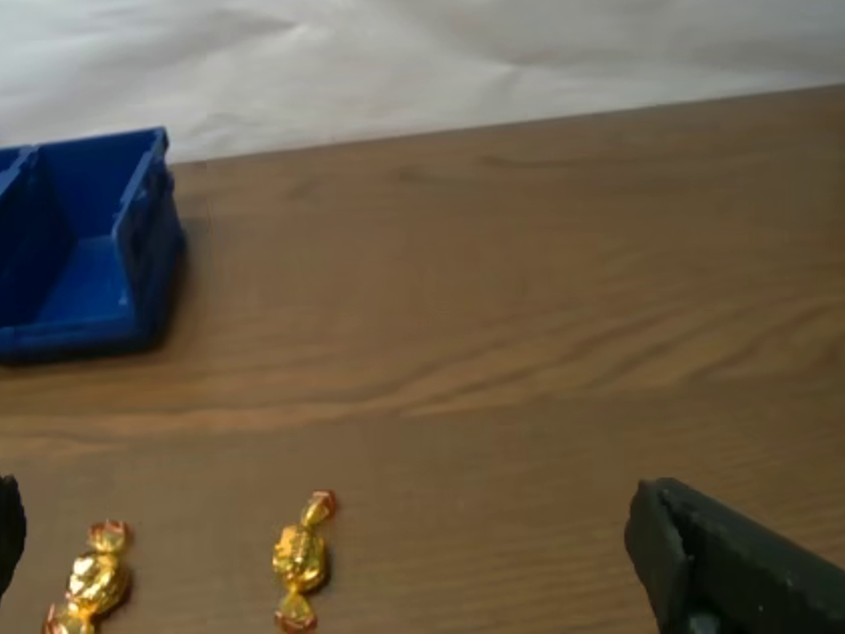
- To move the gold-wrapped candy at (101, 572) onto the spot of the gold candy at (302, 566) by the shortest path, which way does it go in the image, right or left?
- right
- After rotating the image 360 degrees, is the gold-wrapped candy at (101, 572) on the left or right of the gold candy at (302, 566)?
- left
